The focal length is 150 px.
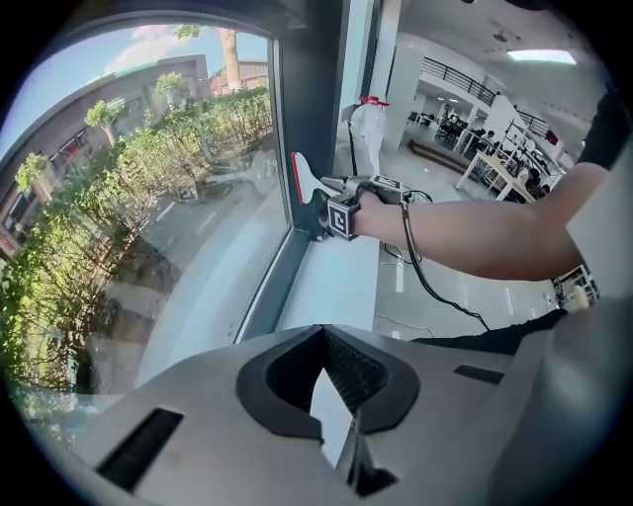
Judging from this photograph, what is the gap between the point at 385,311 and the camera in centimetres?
84.1

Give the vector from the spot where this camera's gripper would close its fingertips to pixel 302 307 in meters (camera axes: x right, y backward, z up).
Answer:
(-0.063, -0.352, -0.123)

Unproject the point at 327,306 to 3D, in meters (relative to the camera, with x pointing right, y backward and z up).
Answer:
(0.027, -0.469, -0.175)

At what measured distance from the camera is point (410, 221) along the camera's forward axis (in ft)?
0.633

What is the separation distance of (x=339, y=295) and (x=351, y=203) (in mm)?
333

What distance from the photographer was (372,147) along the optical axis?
93.9cm

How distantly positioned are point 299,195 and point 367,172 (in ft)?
0.800

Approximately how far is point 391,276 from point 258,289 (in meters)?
0.873

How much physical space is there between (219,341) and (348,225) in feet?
1.730

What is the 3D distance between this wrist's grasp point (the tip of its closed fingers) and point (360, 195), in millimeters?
226

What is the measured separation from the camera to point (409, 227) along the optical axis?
19.2 cm

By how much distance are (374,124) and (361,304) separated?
1.134 meters

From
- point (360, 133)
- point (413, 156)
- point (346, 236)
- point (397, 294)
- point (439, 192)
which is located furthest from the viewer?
point (413, 156)

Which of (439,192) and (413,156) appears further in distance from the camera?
(413,156)

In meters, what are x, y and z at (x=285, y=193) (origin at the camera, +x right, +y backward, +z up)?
(-0.109, -0.455, 0.193)

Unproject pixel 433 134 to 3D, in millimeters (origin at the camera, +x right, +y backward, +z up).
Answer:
(3396, -3090, 3528)

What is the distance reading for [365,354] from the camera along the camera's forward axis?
65mm

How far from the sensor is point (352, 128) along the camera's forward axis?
40.3 cm

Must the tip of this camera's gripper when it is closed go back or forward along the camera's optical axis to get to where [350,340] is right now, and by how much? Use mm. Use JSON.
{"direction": "back", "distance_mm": 30}

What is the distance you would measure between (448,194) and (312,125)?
2816 millimetres

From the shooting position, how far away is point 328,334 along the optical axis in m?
0.095

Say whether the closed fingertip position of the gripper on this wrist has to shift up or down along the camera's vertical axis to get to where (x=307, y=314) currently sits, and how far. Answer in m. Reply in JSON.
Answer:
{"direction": "down", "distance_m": 0.141}

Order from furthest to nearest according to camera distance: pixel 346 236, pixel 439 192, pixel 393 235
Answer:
pixel 439 192, pixel 346 236, pixel 393 235

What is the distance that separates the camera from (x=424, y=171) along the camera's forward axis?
2.279m

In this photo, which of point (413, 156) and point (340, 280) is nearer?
point (340, 280)

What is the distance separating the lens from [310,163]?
0.352m

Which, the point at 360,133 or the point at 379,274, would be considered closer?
the point at 360,133
